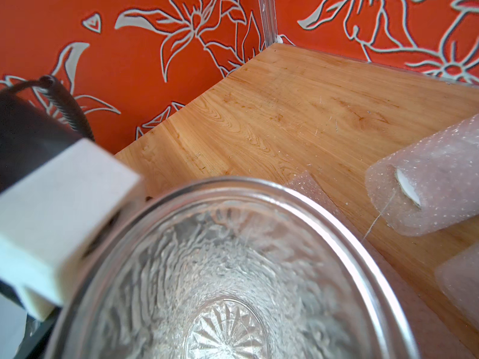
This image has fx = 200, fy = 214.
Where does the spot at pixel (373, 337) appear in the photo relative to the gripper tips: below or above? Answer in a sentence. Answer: In the photo, the spot at pixel (373, 337) is below the gripper tips.
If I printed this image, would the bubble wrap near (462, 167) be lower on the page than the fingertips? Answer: No.
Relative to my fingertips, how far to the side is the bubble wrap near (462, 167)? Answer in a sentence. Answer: Compared with the fingertips, the bubble wrap near (462, 167) sits off to the side by 24.9 cm to the right.
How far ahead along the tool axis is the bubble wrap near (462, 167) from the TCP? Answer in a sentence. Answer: The fingertips would draw level with the bubble wrap near (462, 167) after a forward move of 13.6 cm.
